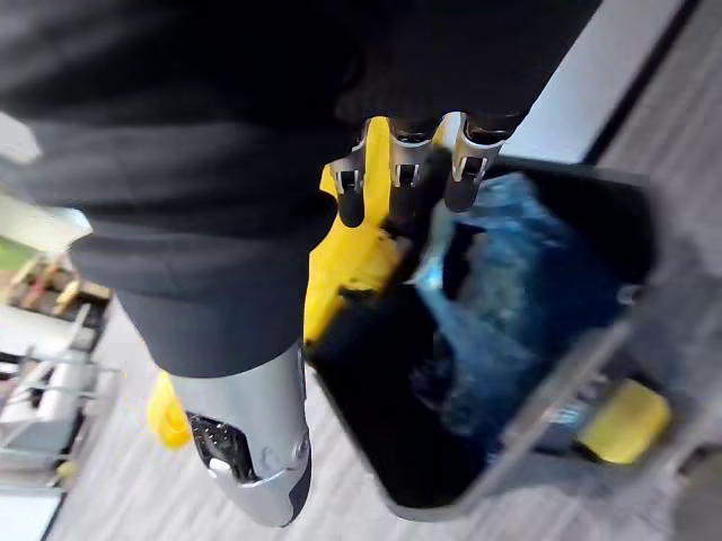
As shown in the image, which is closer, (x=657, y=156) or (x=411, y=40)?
(x=411, y=40)

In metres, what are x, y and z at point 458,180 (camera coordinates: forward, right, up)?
(0.164, 0.051, 0.049)

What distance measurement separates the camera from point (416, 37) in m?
0.063

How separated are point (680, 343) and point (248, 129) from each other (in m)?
0.647

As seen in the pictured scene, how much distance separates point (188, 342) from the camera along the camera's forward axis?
68mm

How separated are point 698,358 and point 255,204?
64.0 centimetres

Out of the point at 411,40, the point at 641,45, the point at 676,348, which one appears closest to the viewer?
the point at 411,40

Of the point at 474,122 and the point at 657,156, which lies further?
the point at 657,156

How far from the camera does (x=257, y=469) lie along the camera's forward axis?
3.59 inches

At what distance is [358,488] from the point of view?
74.3 centimetres

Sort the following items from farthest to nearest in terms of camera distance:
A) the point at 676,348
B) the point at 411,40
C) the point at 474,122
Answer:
the point at 676,348, the point at 474,122, the point at 411,40

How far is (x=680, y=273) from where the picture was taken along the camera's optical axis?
0.501 m

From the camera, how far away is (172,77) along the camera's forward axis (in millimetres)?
42

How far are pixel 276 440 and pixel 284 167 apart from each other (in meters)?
0.072

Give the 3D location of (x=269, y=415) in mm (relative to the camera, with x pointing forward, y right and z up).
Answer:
(88, -21, -34)

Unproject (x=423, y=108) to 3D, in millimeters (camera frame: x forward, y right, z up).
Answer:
(86, 18, 44)

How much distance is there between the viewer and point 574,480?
1.638 feet

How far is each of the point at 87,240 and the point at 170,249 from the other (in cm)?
1.9

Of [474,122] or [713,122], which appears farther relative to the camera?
[713,122]

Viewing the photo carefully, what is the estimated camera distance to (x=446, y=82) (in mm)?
79

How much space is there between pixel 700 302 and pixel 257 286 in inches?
25.77

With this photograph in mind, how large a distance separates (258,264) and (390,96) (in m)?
0.049

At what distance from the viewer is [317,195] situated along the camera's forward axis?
7.0 centimetres
